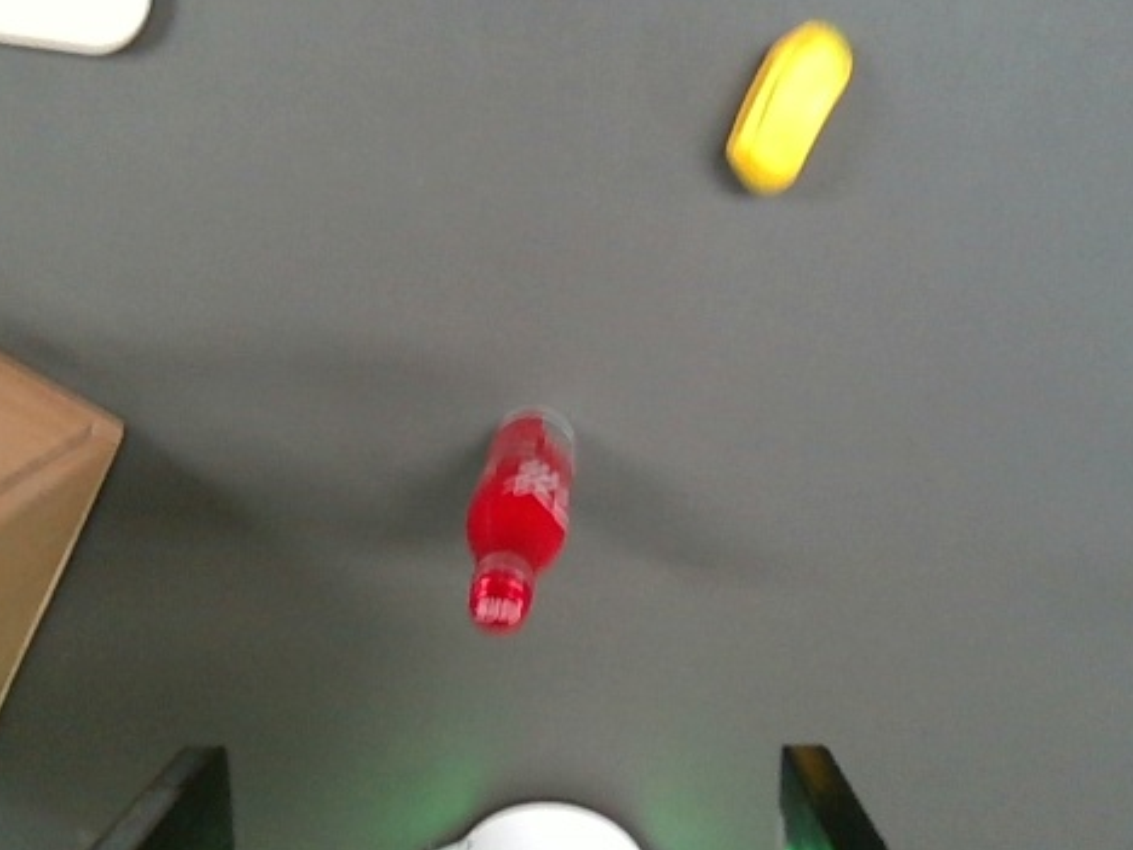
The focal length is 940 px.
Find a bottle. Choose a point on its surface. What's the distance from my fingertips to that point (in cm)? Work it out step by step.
Where the fingertips would meet: pixel (495, 764), depth ≈ 15.5 cm
Bottle: pixel (519, 517), depth ≈ 45.6 cm
Ahead = object depth - fingertip depth = 45.6 - 15.5 = 30.1 cm
Right of the fingertips ≈ -0.7 cm
Down from the fingertips ≈ -1.8 cm
Distance = √(ahead² + right² + down²) = √(30.1² + (-0.7)² + (-1.8)²) = 30.2 cm
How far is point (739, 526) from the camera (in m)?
0.59
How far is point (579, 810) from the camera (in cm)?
68.1
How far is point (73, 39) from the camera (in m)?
0.50
